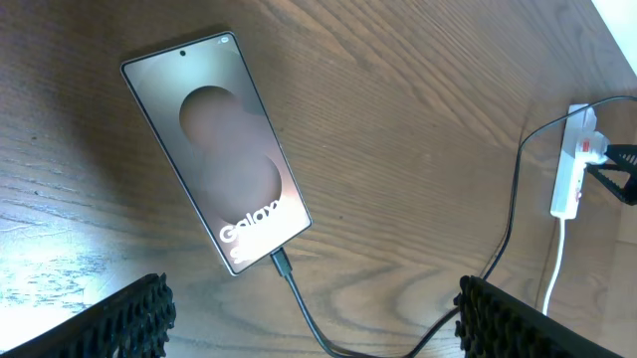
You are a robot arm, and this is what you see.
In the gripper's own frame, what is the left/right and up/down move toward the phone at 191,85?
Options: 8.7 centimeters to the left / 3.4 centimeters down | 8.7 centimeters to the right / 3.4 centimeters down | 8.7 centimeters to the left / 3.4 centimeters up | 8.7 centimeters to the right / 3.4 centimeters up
8.7 centimeters to the left / 3.4 centimeters up
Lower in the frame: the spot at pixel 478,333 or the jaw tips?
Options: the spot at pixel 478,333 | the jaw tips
the spot at pixel 478,333
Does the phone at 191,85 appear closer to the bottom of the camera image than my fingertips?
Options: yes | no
no
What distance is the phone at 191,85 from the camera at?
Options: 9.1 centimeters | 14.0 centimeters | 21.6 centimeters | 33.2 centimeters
21.6 centimeters
